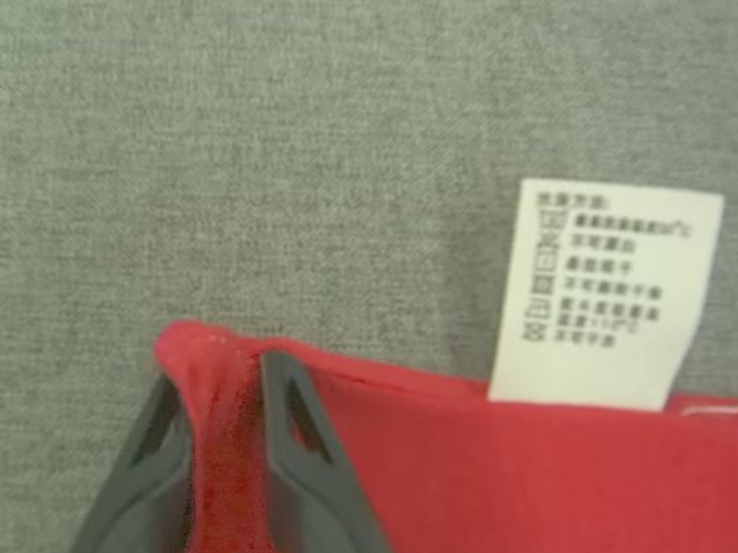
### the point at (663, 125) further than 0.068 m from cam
yes

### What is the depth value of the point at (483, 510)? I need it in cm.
Roughly 9.6 cm.

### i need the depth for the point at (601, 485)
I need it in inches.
The point at (601, 485) sits about 4.0 in away.

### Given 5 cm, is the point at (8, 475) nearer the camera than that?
no

